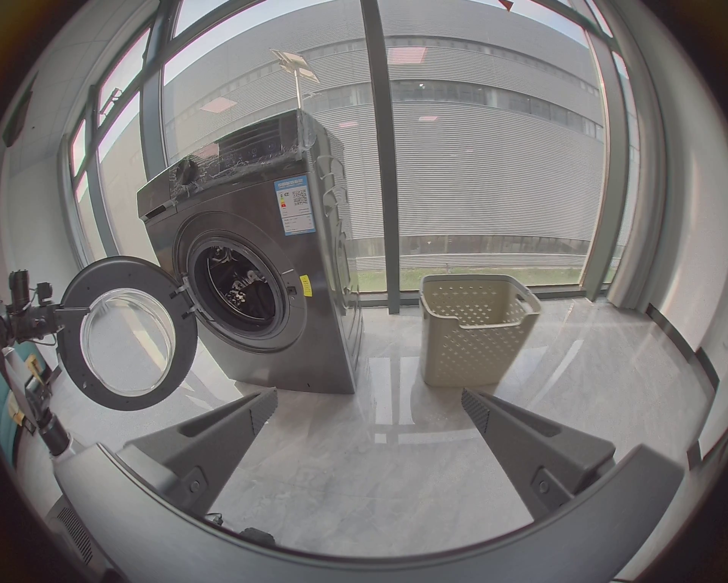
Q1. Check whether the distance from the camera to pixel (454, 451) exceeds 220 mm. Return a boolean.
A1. True

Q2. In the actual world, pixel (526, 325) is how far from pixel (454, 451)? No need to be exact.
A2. 438 mm

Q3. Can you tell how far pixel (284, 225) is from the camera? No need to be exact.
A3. 369 mm

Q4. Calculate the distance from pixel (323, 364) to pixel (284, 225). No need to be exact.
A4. 425 mm

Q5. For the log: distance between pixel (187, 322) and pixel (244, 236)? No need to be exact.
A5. 374 mm

